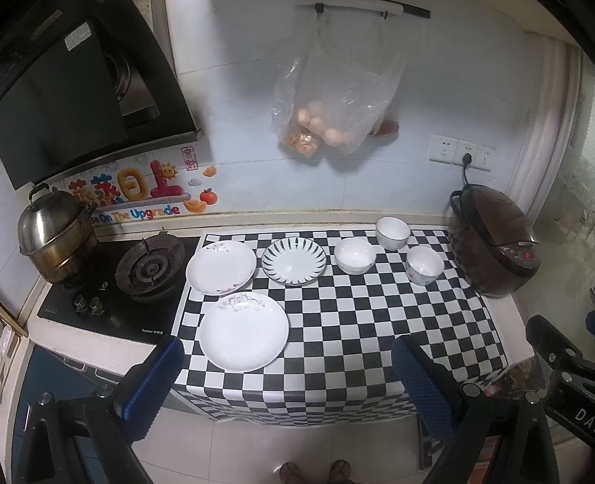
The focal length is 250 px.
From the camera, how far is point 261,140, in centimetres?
approx. 66.0 centimetres
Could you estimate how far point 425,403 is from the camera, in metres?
approx. 0.077 metres
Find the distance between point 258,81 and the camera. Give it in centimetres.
approx. 54.0 centimetres
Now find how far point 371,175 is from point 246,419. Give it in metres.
approx. 0.861 metres
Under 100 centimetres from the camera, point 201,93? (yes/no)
yes
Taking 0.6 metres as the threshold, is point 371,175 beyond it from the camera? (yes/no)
yes
